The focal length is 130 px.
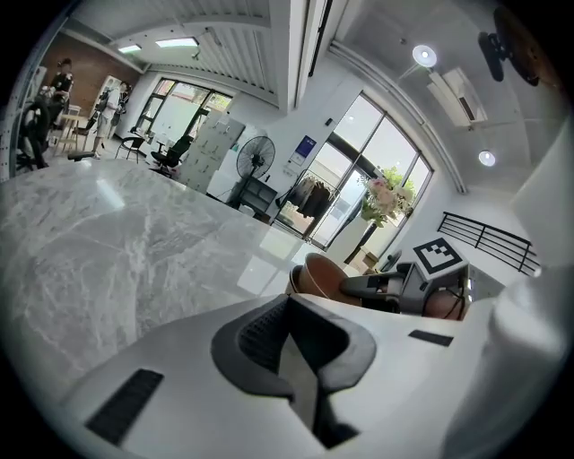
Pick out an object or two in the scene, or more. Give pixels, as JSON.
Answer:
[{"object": "bowl", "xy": [318, 274]}]

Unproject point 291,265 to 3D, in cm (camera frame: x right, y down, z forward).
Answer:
(1.3, 9.5, 34.3)

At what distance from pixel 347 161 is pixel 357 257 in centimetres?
267.3

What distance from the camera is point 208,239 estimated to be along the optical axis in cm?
23.7

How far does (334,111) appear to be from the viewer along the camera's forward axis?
2517 millimetres

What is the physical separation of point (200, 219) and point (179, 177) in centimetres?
329.5

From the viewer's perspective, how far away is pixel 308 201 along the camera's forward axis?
2.839 m

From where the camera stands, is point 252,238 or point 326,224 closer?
point 252,238

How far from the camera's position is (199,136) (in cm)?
222.3

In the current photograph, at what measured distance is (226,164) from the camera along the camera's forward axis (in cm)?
240.0

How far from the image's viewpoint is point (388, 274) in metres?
0.164

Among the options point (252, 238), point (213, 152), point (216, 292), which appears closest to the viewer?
point (216, 292)

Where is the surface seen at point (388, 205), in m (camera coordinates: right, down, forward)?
(0.293, -0.068, 0.334)

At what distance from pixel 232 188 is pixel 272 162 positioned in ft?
3.412

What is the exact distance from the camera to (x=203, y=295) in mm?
143

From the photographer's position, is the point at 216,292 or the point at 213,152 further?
the point at 213,152

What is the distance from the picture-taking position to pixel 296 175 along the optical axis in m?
2.923

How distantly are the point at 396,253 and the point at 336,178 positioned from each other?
2796 millimetres
